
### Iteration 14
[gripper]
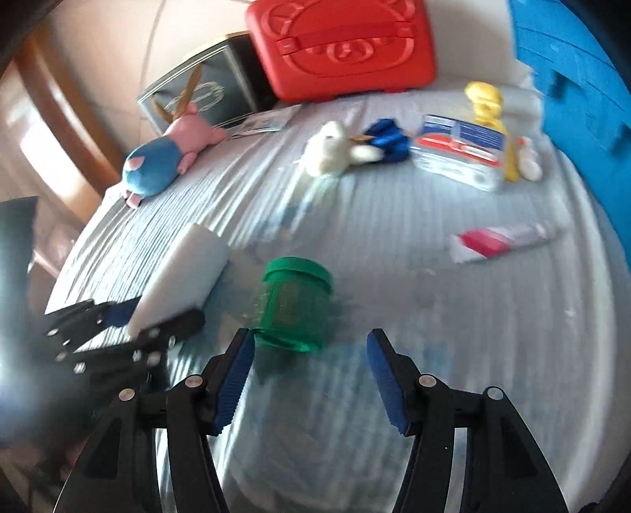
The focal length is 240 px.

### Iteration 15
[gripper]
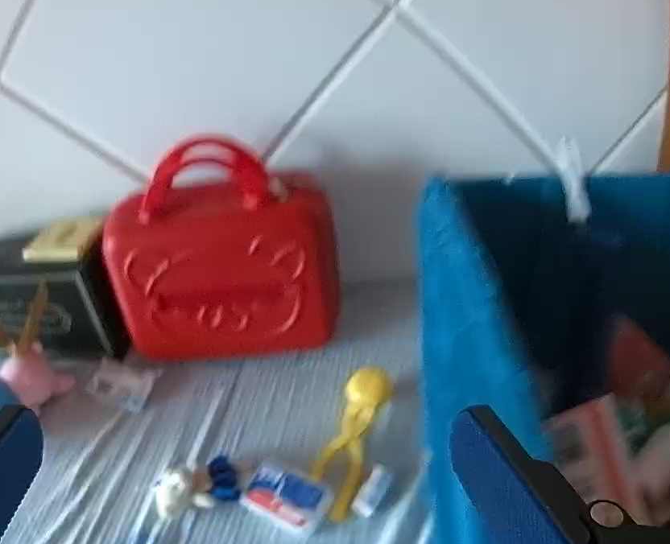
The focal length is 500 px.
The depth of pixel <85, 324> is 64.3 cm.
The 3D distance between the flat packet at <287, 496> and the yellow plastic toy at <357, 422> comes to 12.1 cm.
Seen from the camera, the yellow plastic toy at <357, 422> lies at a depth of 54.3 cm.
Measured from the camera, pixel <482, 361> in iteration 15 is 26.7 cm away.

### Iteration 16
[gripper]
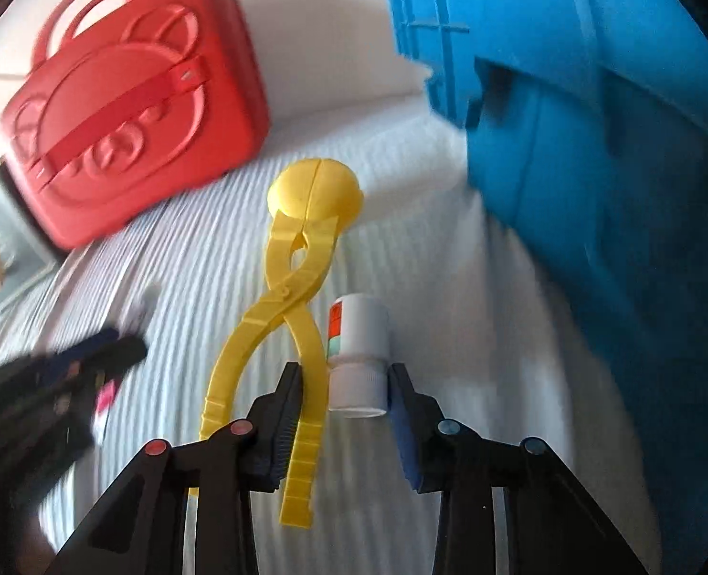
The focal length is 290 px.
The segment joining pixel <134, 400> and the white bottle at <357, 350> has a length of 13.0 cm.
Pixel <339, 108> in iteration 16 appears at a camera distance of 33.4 cm.

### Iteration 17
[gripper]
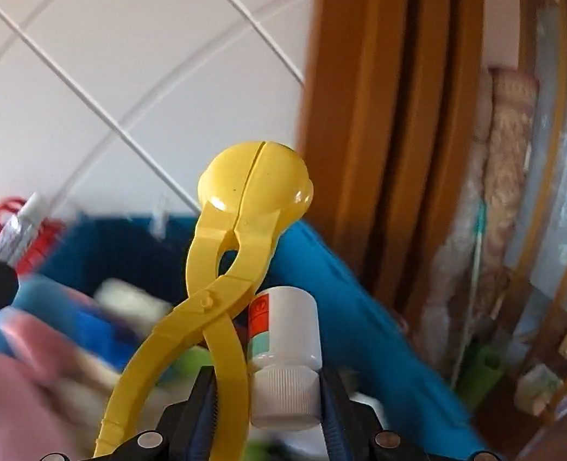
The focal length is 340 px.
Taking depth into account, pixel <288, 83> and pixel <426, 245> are 58.1 cm apart.
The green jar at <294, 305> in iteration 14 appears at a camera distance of 11.8 cm.
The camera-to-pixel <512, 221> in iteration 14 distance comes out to 13.5 cm.
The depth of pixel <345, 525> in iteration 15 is 46.7 cm.
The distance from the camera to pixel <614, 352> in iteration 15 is 48.6 cm.
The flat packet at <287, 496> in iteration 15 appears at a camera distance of 46.1 cm.
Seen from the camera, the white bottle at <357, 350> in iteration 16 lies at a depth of 10.8 cm.
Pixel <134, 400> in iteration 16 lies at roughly 12.1 cm from the camera.
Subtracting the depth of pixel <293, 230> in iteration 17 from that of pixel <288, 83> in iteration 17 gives 20.0 cm.
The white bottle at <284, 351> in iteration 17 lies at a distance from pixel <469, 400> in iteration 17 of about 135.3 cm.
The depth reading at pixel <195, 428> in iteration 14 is 5.3 cm.
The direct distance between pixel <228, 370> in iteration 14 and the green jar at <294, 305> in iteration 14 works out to 4.7 cm.
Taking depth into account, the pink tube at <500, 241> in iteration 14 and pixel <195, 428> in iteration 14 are 19.1 cm apart.
